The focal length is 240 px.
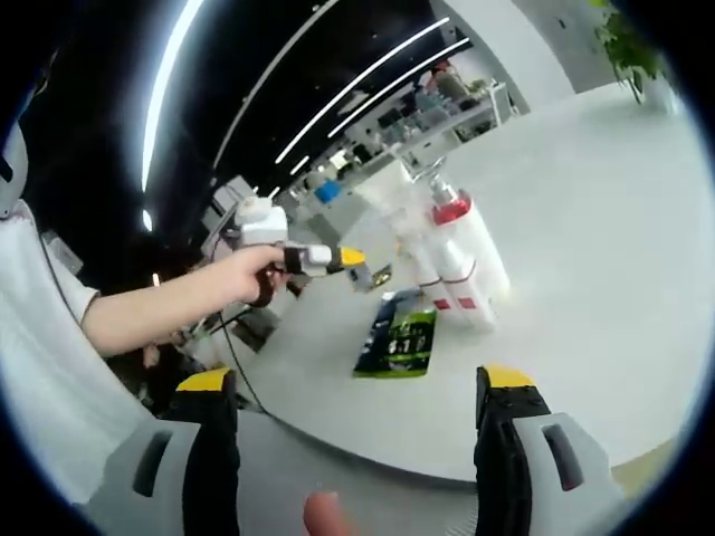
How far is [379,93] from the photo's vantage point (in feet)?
12.779

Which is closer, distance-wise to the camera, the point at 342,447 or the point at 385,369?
the point at 342,447

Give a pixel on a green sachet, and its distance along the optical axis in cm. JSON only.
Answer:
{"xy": [396, 342], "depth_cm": 30.1}

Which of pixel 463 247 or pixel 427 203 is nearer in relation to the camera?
pixel 463 247

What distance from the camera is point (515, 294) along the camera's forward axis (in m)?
0.222

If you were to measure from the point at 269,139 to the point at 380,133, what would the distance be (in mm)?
2248

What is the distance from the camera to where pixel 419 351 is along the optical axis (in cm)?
26.2

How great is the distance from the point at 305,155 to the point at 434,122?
268.7 centimetres

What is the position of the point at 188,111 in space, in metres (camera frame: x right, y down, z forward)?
(-2.104, -2.001, 1.926)

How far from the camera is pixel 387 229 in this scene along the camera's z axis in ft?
2.297

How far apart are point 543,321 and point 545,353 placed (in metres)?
0.037

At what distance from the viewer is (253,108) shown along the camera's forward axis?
2986mm

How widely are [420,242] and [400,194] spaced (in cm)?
5.3

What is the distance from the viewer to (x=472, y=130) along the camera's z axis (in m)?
2.886

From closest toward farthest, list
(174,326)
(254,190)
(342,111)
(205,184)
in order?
(174,326) < (205,184) < (342,111) < (254,190)

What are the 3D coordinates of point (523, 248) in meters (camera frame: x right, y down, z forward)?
(0.226, -0.027, 0.257)

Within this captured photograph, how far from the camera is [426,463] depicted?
0.145 metres

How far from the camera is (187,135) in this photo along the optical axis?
0.479 metres
